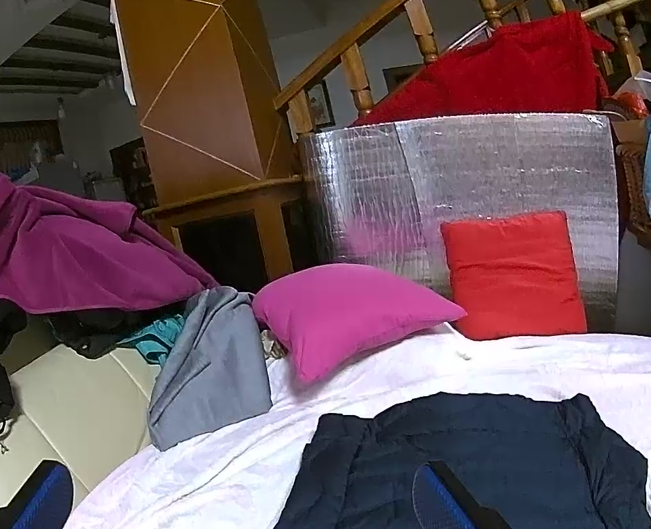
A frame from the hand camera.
The distance between the camera and the point at (148,321) comes out to 81.6 cm.
The distance between the camera and the silver foil panel located at (477,187) comes out to 116.8 cm.
The distance between the camera and the magenta fleece located at (36,247) comes out to 63.1 cm.
The distance between the camera and the red cushion located at (517,276) comes out to 104.6 cm.
The distance between the camera and the pink cushion located at (349,316) comes out to 80.0 cm.
The distance between the camera and the point at (572,220) comes out to 109.1 cm.
